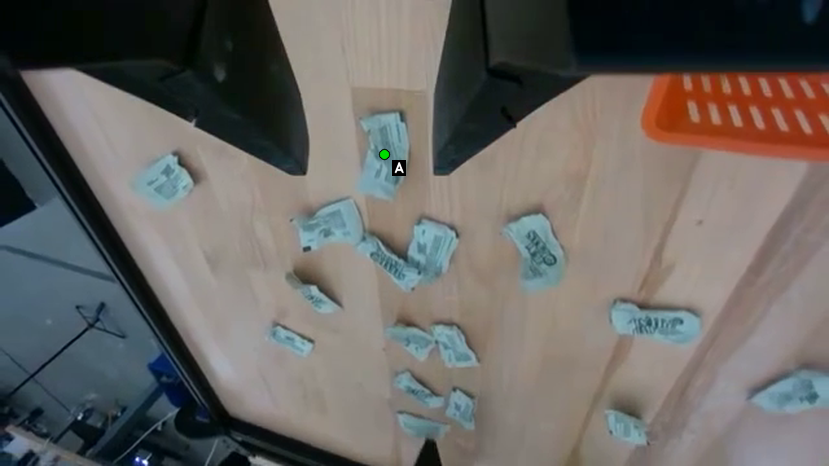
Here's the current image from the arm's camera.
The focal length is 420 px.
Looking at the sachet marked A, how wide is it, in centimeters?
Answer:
2.7
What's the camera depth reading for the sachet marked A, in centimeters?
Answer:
25.8
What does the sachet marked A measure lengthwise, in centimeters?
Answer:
5.4
